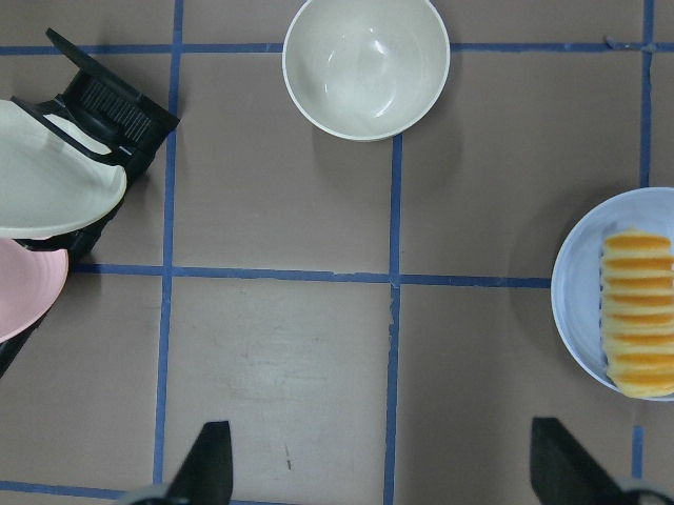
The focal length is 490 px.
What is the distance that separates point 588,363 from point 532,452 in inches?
14.43

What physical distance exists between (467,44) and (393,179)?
0.158 metres

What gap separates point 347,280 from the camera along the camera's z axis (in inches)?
19.87

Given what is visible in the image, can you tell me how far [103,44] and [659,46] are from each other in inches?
22.87

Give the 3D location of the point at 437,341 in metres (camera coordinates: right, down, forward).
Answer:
(0.099, 0.088, 0.495)

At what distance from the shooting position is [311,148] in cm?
51.1

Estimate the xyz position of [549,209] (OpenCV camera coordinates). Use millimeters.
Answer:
(210, -45, 491)

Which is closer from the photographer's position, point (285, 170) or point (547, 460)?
point (547, 460)

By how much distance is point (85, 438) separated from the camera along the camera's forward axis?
1.711 feet

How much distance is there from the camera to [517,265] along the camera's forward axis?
0.492 meters

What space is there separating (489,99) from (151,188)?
36.6 cm

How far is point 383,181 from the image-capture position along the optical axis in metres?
0.505

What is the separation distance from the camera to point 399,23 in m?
0.471

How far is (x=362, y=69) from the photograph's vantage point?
0.501 meters

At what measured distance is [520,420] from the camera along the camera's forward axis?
487mm

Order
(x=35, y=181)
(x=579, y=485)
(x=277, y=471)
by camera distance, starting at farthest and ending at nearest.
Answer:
(x=277, y=471), (x=35, y=181), (x=579, y=485)

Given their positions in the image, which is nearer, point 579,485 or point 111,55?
point 579,485

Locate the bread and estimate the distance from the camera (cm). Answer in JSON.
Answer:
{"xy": [637, 317], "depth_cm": 43.3}
